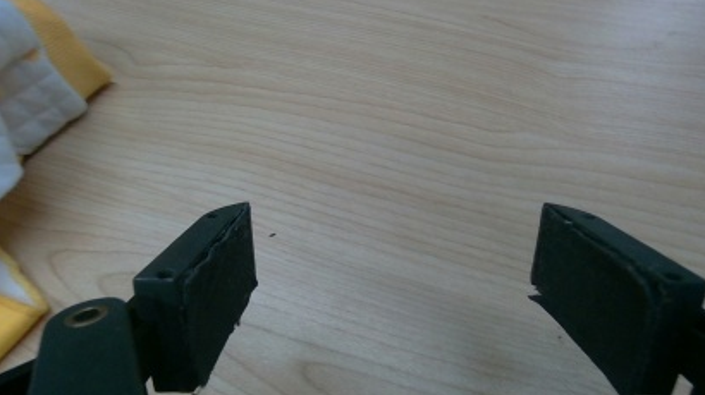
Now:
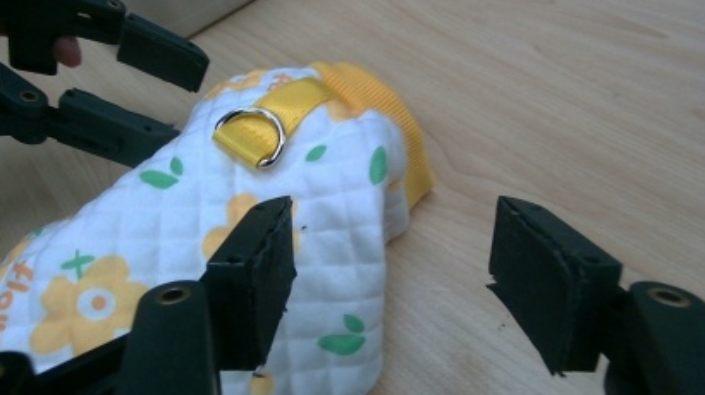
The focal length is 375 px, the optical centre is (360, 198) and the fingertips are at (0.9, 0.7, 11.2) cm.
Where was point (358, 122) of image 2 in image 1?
out of view
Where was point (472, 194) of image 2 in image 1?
[150, 77]
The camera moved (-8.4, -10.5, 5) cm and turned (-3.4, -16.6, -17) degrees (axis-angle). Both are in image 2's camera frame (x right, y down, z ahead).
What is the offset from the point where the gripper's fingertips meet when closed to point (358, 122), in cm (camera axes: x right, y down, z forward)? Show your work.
Match in image 1: out of view, so can't triangulate
Depth by eye ≈ 13.0 cm
Right of the camera = (x − centre x) × depth ÷ focal length = (358 − 360) × 13.0 ÷ 375 = -0.1 cm
Down from the camera = (y − centre y) × depth ÷ focal length = (122 − 198) × 13.0 ÷ 375 = -2.6 cm
From the fingertips = (right, down, depth) − fingertips = (-0.1, -2.6, 13.0) − (0.9, 0.7, 11.2) = (-1.0, -3.3, 1.8) cm
Would the fingertips close on that exact spot? no
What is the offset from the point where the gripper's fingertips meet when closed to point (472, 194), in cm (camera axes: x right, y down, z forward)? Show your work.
Match in image 1: (150, 77)
Lens distortion: small
Without the rotation = (150, 77) rotated by (3.4, 16.6, 17) degrees = (314, 28)
Shift in y = 28 − 194 = -166 px
Pixels from centre = 28 − 198 = -170 px
Depth = (focal length × move down − pixels from centre × move ahead) ÷ shift = (375 × (-10.5) − (-170) × 5) ÷ (-166) = (-3937.5 − (-850)) ÷ (-166) = -3087.5 ÷ (-166) = 18.6 cm
Right of the camera = (x − centre x) × depth ÷ focal length = (472 − 360) × 18.6 ÷ 375 = 5.6 cm
Down from the camera = (y − centre y) × depth ÷ focal length = (194 − 198) × 18.6 ÷ 375 = -0.2 cm
From the fingertips = (right, down, depth) − fingertips = (5.6, -0.2, 18.6) − (0.9, 0.7, 11.2) = (4.7, -0.9, 7.4) cm
Would the fingertips close on that exact spot? no
